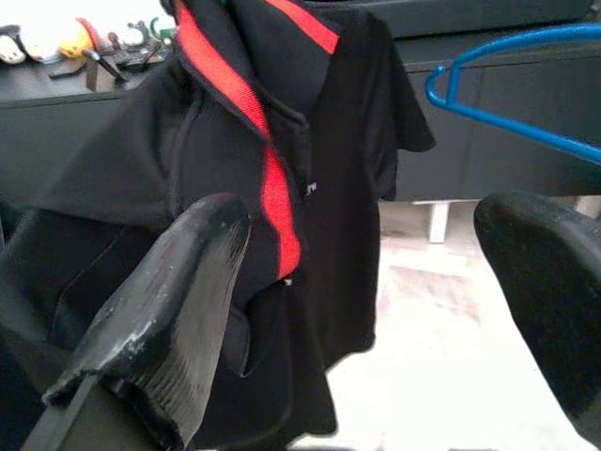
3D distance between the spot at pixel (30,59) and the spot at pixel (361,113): 1.025 m
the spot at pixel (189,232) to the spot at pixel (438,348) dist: 0.852 m
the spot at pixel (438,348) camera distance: 0.813 m
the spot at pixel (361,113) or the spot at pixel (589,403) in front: the spot at pixel (589,403)
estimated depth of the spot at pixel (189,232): 0.072 m
